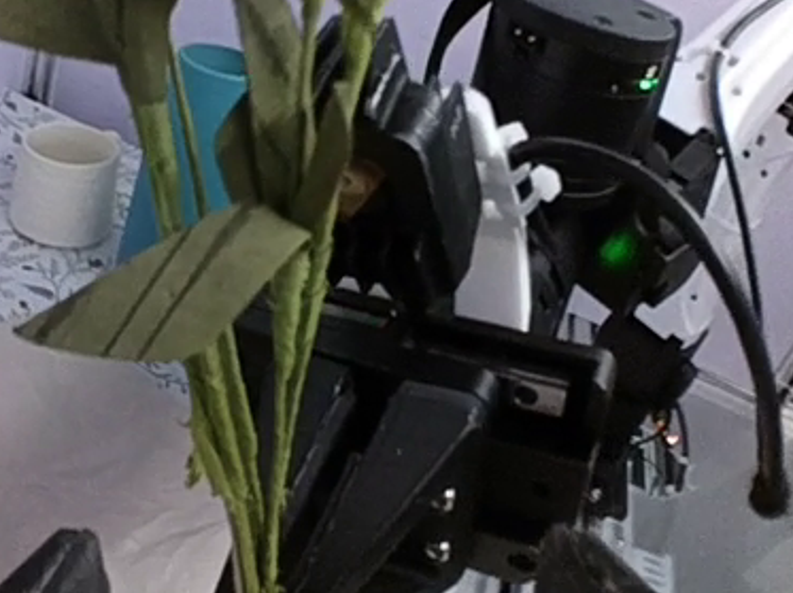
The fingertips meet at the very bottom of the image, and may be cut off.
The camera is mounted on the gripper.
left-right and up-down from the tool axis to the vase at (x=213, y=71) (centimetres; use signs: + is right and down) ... (-7.7, 4.7)
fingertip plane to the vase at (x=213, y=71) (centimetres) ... 43.4
